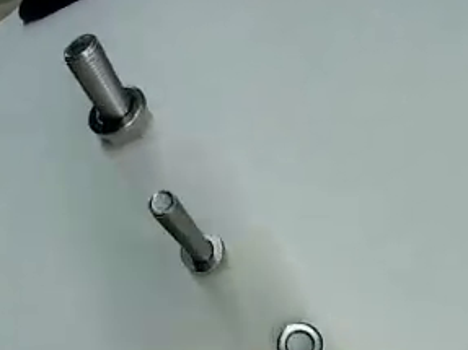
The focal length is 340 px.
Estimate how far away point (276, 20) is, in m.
0.230
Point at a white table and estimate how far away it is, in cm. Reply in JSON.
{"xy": [460, 118], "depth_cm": 18.8}
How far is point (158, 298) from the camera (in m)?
0.156
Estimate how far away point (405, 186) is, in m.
0.172
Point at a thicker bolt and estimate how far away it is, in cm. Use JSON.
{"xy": [101, 85], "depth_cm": 15.2}
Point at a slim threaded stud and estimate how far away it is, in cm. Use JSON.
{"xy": [186, 230], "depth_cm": 12.8}
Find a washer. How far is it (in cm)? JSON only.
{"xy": [300, 344], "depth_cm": 14.4}
